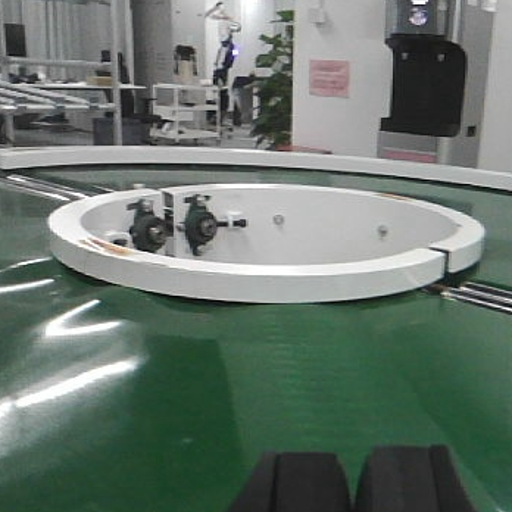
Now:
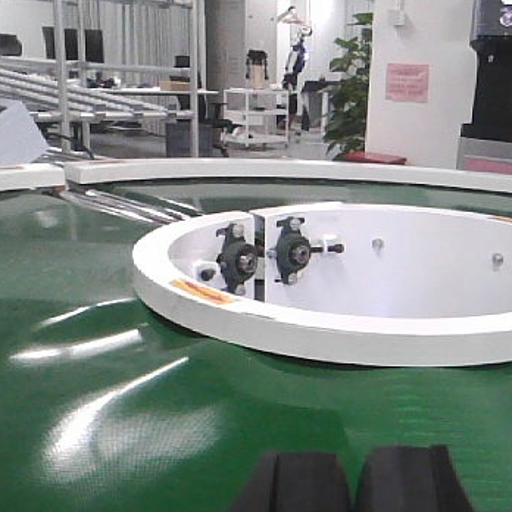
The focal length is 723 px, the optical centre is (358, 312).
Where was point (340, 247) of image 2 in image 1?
[244, 222]
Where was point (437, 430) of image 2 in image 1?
[293, 343]
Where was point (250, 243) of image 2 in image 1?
[160, 217]
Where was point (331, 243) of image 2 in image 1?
[236, 218]
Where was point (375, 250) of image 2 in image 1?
[277, 225]
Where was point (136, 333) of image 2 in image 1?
[50, 282]
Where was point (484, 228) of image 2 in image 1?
[370, 204]
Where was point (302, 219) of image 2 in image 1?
[208, 197]
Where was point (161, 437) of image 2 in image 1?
[68, 350]
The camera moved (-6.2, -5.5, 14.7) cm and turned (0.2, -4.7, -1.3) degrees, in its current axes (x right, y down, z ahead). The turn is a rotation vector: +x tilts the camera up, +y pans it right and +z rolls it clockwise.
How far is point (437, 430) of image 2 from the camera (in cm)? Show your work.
Same point in image 1: (293, 343)
Lens distortion: small
Without the rotation = (293, 343) rotated by (-0.2, 4.7, 1.3) degrees = (352, 345)
Shift in x = 352 − 437 = -85 px
Pixels from centre = 352 − 358 = -6 px
Depth = (focal length × move right − pixels from centre × move ahead) / shift = (723 × (-6.2) − (-6) × 14.7) / (-85) = (-4482.6 − (-88.2)) / (-85) = -4394.4 / (-85) = 51.7 cm
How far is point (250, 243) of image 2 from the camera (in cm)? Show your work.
Same point in image 1: (160, 217)
Lens distortion: small
Without the rotation = (160, 217) rotated by (-0.2, 4.7, 1.3) degrees = (225, 218)
Shift in x = 225 − 250 = -25 px
Pixels from centre = 225 − 358 = -133 px
Depth = (focal length × move right − pixels from centre × move ahead) / shift = (723 × (-6.2) − (-133) × 14.7) / (-25) = (-4482.6 − (-1955.1)) / (-25) = -2527.5 / (-25) = 101.1 cm
